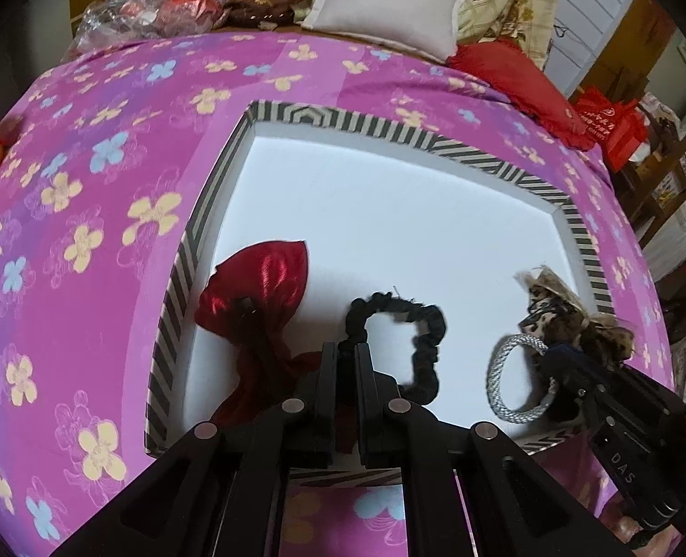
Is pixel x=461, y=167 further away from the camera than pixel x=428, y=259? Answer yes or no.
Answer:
yes
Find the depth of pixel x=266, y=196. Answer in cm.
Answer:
about 17.8 centimetres
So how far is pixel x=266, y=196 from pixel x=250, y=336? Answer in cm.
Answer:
about 10.3 centimetres
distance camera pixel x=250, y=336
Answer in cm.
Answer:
about 11.2 centimetres
